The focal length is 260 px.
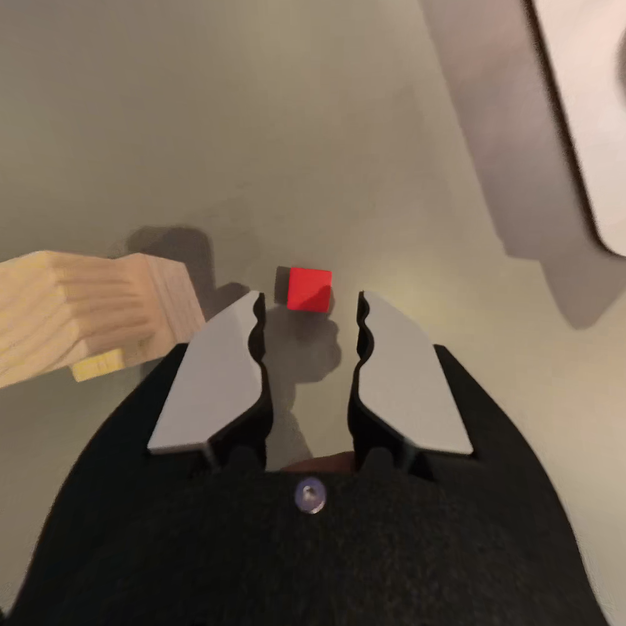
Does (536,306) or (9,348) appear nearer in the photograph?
(9,348)

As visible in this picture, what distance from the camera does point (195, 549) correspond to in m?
0.043

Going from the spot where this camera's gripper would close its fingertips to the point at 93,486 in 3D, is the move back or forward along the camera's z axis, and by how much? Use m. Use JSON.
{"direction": "back", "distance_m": 0.090}

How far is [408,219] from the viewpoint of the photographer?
7.05 inches

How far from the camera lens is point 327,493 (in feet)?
0.163

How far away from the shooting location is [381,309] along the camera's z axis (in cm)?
11.0

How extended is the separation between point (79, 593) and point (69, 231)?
7.92 inches

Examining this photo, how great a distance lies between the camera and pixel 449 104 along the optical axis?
0.173 metres

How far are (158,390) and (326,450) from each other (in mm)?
152

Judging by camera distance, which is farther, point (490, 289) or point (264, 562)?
point (490, 289)

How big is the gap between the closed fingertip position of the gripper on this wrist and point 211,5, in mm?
188

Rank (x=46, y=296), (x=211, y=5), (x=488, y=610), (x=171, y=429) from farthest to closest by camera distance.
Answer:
(x=211, y=5)
(x=46, y=296)
(x=171, y=429)
(x=488, y=610)

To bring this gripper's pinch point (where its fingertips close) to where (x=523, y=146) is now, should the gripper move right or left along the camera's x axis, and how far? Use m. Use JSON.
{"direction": "right", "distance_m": 0.143}

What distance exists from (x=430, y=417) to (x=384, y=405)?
0.011 metres

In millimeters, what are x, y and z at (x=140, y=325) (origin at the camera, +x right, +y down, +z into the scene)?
(-79, 6, 120)

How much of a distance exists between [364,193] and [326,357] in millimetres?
115

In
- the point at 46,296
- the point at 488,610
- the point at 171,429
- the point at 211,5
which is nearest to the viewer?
the point at 488,610

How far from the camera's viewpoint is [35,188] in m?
0.165

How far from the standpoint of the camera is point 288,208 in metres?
0.174

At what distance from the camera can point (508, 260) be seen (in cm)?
18.5

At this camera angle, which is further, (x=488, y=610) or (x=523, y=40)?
(x=523, y=40)

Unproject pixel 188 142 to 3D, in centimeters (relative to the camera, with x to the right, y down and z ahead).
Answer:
(-7.9, -10.8, 16.7)

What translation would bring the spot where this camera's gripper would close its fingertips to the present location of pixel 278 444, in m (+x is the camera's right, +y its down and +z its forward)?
(-0.024, 0.105, 0.047)

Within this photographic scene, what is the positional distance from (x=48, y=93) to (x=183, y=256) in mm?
122

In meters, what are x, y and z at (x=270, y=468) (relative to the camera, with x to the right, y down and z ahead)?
(-0.031, 0.114, 0.192)

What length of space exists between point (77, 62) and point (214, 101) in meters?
0.083

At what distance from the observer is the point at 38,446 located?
181 millimetres
